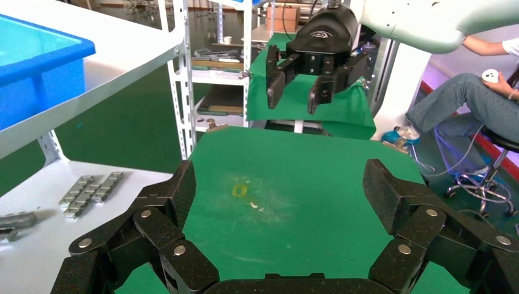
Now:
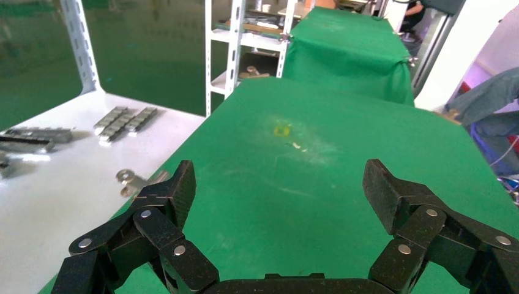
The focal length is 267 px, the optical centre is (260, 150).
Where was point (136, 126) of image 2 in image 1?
[103, 196]
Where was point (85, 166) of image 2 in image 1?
[52, 250]
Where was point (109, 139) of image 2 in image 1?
[76, 216]
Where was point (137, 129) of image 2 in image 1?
[103, 199]
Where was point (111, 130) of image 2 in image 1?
[76, 204]
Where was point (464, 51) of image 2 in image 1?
[414, 64]
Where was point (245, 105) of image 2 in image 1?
[205, 165]
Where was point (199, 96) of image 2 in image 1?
[172, 131]
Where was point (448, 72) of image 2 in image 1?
[404, 83]
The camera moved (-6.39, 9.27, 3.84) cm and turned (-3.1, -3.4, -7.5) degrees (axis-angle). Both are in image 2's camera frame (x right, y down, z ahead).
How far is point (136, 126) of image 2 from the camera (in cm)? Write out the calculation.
Match in image 1: (103, 196)
Lens distortion: small
With the camera's turn undone = (103, 196) rotated by (3.1, 3.4, 7.5) degrees = (121, 161)
Shift in y = 161 − 126 = 35 px
Pixels from centre = 161 − 150 = 11 px
Depth = (focal length × move down − pixels from centre × move ahead) / shift = (267 × 9.27 − 11 × 3.84) / 35 = (2475.09 − 42.24) / 35 = 2432.85 / 35 = 69.5 cm
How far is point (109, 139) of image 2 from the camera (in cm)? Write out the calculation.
Match in image 1: (76, 216)
Lens distortion: small
With the camera's turn undone = (76, 216) rotated by (3.1, 3.4, 7.5) degrees = (94, 176)
Shift in y = 176 − 139 = 37 px
Pixels from centre = 176 − 150 = 26 px
Depth = (focal length × move down − pixels from centre × move ahead) / shift = (267 × 9.27 − 26 × 3.84) / 37 = (2475.09 − 99.84) / 37 = 2375.25 / 37 = 64.2 cm
